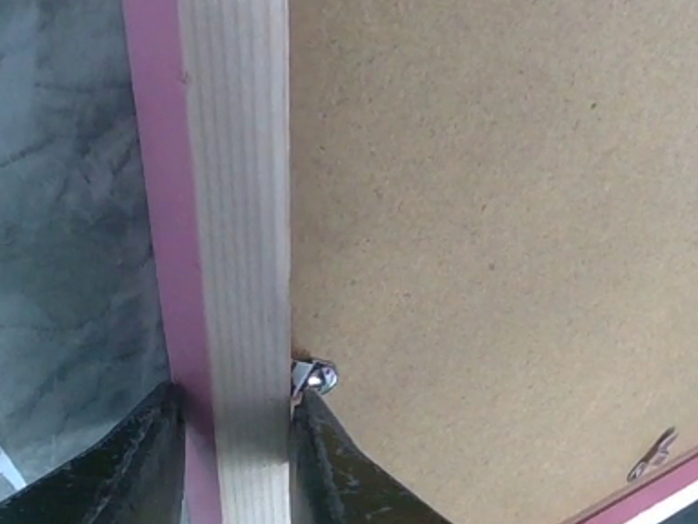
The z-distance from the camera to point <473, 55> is 5.7 in.
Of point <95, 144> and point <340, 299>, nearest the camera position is point <95, 144>.
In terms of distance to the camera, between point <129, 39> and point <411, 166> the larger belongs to point <411, 166>.
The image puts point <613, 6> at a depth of 6.2 in.
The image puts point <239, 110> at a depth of 4.2 in.
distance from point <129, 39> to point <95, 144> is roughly 0.7 in
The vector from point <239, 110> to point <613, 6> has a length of 3.4 in.
